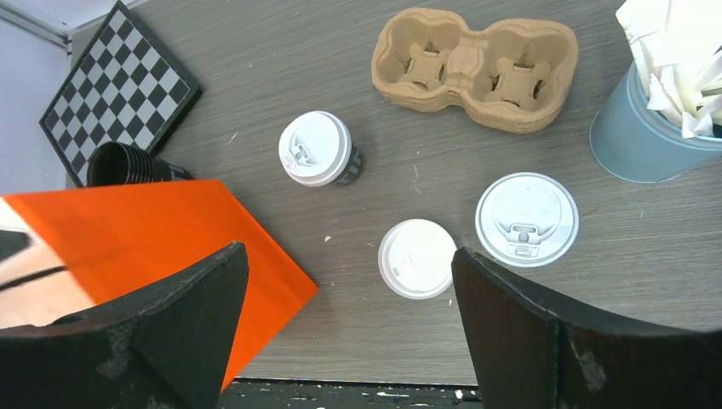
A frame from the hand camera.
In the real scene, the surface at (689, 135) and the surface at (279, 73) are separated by 0.518 metres, point to point.
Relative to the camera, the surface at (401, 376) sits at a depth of 0.462 metres.
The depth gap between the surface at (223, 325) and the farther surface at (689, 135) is 0.090 metres.
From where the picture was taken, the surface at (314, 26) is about 0.569 metres away.
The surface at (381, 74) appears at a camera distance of 0.435 metres.
